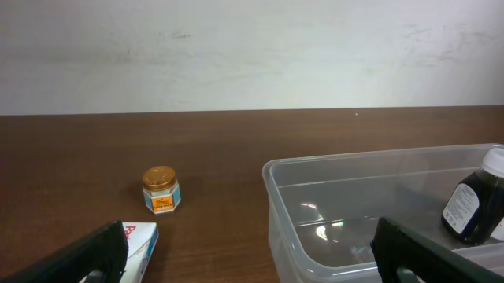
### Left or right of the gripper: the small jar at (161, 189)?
left

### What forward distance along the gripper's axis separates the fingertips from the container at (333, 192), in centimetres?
17.0

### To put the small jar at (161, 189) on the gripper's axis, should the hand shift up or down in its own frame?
down

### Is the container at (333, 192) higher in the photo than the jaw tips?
yes

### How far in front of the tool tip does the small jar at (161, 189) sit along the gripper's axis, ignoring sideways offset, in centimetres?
17.8

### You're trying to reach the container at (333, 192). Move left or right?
right

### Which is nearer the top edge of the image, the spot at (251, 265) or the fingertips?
the fingertips

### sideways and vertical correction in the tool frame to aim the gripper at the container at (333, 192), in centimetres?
right 9.3, then down 11.1

